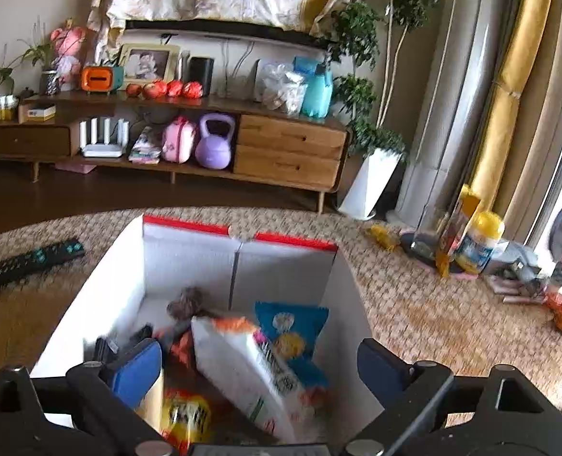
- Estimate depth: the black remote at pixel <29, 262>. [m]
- 0.366 m
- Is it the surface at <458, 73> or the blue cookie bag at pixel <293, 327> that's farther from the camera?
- the surface at <458, 73>
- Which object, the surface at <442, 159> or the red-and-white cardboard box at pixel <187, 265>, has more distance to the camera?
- the surface at <442, 159>
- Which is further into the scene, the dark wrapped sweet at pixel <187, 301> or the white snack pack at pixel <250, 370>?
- the dark wrapped sweet
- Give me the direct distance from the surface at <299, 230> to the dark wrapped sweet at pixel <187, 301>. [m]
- 0.295 m
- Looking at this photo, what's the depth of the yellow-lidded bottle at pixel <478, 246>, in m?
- 0.564 m
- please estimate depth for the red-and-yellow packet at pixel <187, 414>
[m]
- 0.219 m
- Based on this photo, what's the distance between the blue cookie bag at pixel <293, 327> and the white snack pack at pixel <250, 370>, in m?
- 0.071 m
